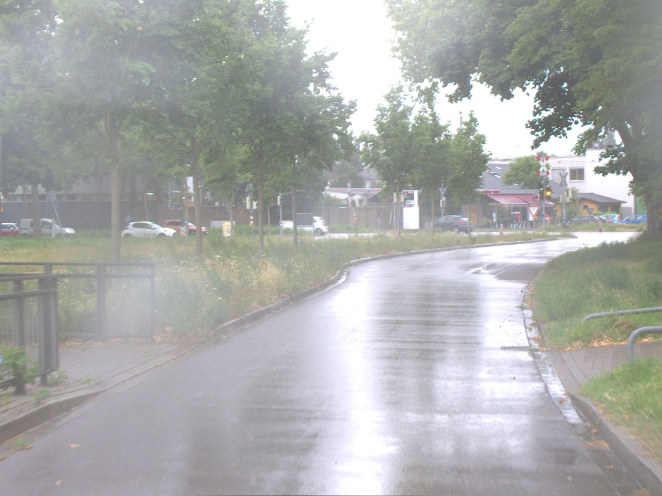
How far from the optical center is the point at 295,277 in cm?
2444

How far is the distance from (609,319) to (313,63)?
16878mm

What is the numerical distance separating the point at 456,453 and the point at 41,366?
3.96m

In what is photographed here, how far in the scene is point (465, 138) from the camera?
73.0 m

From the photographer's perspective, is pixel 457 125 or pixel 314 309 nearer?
pixel 314 309

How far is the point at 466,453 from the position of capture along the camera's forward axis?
9503mm

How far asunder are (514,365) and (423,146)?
4507 centimetres

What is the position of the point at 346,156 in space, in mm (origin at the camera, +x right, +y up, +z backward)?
(378, 2181, -34056)

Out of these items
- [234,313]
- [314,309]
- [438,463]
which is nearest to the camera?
[438,463]

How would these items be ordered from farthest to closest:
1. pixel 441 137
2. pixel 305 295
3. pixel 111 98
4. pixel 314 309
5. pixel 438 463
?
pixel 441 137 > pixel 305 295 > pixel 314 309 > pixel 111 98 > pixel 438 463

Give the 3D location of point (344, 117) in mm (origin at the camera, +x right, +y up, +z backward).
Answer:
(392, 3664, -39909)

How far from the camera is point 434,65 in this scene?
3776cm

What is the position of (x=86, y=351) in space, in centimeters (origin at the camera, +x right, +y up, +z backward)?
(-270, -113, -1557)

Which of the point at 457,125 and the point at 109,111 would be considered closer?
the point at 109,111

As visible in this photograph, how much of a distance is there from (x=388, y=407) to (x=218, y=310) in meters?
6.39

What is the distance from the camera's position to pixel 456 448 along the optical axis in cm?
960

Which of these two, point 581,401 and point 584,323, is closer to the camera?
point 581,401

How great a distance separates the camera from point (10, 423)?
9.89m

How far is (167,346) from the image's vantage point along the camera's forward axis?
16315 millimetres

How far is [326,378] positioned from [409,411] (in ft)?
7.19

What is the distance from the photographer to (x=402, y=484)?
828 cm

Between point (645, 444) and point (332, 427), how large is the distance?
2.42 metres

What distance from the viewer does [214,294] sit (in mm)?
19254
